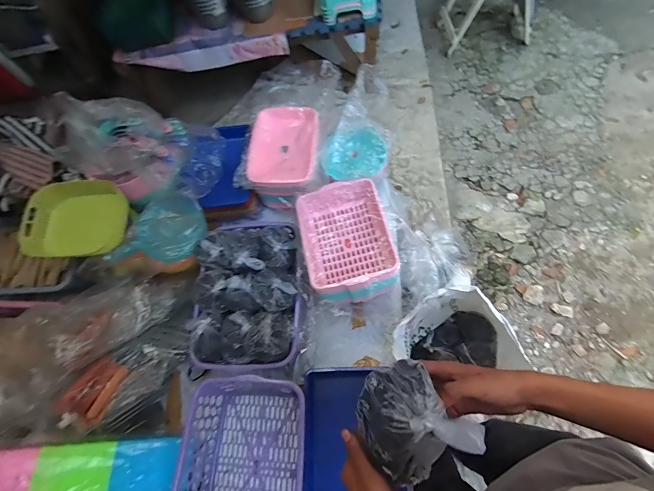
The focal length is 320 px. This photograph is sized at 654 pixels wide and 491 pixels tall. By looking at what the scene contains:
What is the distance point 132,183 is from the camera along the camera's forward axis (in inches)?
40.99

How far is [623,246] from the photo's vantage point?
4.634ft

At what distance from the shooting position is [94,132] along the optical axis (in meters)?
0.872

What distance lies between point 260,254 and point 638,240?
1.620 metres

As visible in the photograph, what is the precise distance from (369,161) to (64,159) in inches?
38.89

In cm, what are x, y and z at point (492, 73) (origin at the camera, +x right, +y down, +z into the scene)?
(90.9, -94.5, 178.0)

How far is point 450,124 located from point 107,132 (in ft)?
5.140

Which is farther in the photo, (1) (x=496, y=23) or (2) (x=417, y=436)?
(1) (x=496, y=23)

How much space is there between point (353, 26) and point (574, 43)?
1.304 metres

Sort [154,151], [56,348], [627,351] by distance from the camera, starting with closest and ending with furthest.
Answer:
1. [56,348]
2. [154,151]
3. [627,351]

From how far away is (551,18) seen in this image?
6.275 feet

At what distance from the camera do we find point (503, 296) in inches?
55.58

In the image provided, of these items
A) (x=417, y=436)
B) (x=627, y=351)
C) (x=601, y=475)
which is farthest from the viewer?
(x=627, y=351)

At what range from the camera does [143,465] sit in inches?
31.29

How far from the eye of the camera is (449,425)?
36.2 centimetres

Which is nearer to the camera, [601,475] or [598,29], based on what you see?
[601,475]

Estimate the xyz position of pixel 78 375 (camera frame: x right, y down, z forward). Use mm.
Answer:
(-635, 331, 828)

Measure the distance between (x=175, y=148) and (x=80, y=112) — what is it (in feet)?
0.781

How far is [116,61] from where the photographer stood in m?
1.594

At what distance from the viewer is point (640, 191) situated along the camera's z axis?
147.2cm

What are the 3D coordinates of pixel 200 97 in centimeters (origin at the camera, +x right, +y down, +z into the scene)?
(-72.0, -84.3, 184.5)

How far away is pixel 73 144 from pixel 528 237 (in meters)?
1.715

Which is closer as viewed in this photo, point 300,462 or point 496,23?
point 300,462
